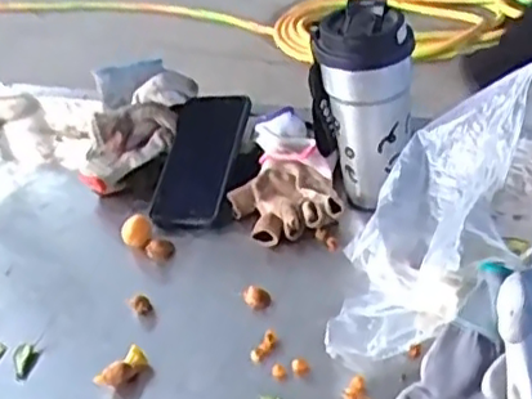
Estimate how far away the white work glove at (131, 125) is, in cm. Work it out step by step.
Edge pixels: (79, 178), (193, 80)
Real span across the line of sight ≈ 16.2 cm
Span in pixels = sqrt((193 - 79)^2 + (178 - 80)^2) = 150 px
Focal length ≈ 750 px
Distance from the camera = focal length * real span / span in pixels = 750 * 16.2 / 150 = 81.0 cm
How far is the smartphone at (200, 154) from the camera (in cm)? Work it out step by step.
Edge pixels: (219, 95), (179, 227)
Real span across the line of sight ≈ 14.4 cm
Span in pixels = sqrt((219 - 179)^2 + (227 - 95)^2) = 138 px
Distance from the camera = focal length * real span / span in pixels = 750 * 14.4 / 138 = 78.3 cm
